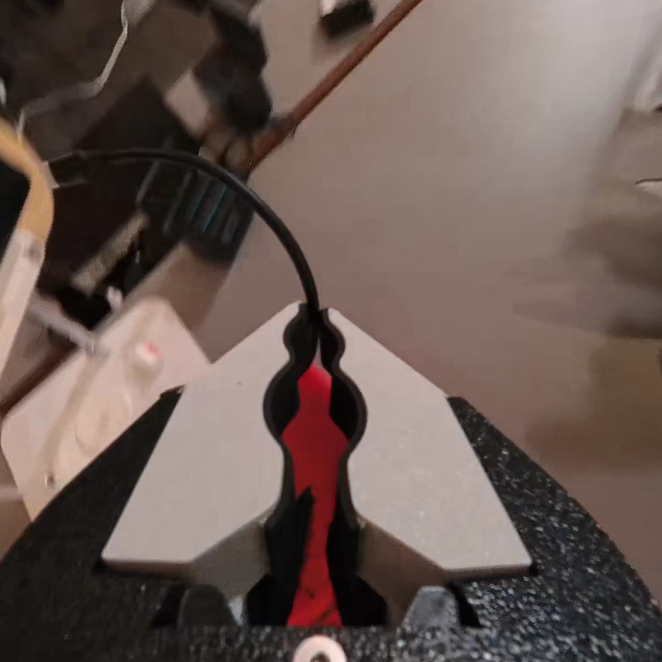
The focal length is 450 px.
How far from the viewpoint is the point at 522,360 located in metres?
0.368

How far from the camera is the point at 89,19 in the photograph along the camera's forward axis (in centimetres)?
182.9

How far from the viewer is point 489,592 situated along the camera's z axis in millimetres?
60

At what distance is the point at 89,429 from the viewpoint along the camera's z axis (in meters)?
0.419

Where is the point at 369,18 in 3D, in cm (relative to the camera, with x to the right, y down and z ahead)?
(4.1, -34.2, 51.8)

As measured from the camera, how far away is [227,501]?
70 mm

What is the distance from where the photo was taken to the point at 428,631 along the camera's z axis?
0.052 meters

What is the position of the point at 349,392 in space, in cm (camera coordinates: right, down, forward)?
(0.4, 1.4, 9.8)

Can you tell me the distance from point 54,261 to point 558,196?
1.736 feet

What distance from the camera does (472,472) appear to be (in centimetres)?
7.8

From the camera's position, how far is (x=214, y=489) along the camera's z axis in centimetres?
7.2

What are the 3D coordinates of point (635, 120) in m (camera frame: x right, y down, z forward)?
(0.266, -0.182, 0.416)

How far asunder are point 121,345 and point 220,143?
25.0cm

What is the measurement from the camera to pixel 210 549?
0.206 feet
